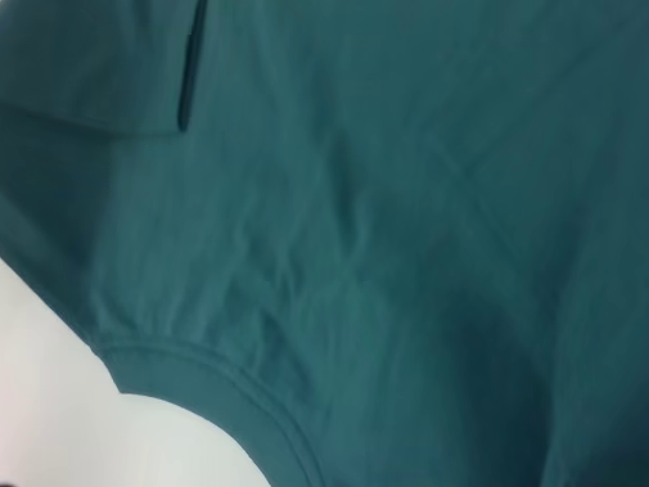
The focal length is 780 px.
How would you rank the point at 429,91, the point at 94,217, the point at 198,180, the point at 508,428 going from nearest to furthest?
the point at 508,428
the point at 429,91
the point at 198,180
the point at 94,217

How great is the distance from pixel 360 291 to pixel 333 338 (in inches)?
0.88

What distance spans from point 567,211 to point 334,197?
10.0 centimetres

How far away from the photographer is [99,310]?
1.347ft

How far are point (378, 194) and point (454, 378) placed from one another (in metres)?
0.079

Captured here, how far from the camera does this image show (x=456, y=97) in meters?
0.280

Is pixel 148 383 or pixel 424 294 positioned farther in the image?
pixel 148 383

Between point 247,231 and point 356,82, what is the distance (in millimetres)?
81

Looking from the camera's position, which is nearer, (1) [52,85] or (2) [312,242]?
(2) [312,242]

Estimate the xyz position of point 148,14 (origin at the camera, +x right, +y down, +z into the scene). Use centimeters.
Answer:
(-9.5, -12.4, 43.4)

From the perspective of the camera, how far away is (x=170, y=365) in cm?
36.1

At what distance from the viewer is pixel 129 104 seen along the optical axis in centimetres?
43.0

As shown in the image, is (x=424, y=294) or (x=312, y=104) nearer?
(x=424, y=294)

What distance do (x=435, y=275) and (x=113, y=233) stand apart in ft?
0.691

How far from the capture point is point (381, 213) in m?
0.294

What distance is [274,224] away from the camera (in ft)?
1.095

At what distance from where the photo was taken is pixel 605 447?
0.219 metres

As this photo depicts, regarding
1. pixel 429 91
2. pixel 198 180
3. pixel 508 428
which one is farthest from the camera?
pixel 198 180

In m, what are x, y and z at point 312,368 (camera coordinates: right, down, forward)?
(-0.005, 0.049, 0.302)

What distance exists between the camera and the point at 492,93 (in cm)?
27.0

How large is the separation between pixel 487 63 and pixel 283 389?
147 millimetres

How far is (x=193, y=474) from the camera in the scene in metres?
0.346

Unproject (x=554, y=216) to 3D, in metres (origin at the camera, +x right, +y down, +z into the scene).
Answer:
(0.073, -0.009, 0.245)
